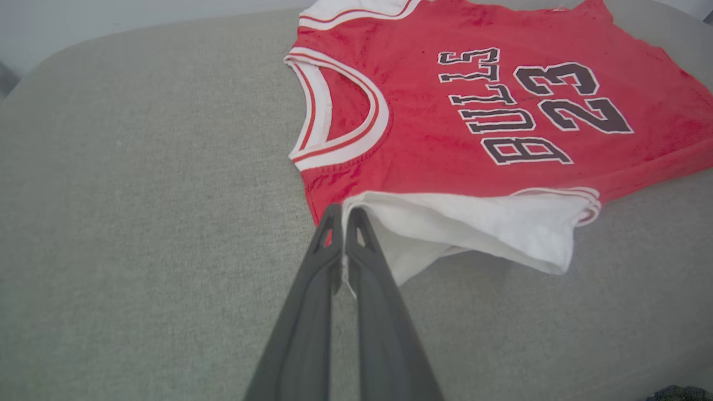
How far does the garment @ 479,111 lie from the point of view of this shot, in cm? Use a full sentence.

Relative to the camera, the garment @ 479,111 sits at a depth of 25.0 centimetres.

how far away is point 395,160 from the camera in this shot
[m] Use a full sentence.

Point 395,160 appears at a camera distance of 0.218 metres.

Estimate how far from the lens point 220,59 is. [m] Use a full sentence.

The camera is separated from point 220,59 by 0.298 metres.

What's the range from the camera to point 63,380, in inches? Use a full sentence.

The range from the camera to point 63,380 is 5.7 inches.

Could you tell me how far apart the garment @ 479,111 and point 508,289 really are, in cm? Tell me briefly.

Straight-line distance, the garment @ 479,111 to point 508,289: 15.7 centimetres.

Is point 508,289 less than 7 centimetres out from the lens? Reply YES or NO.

NO

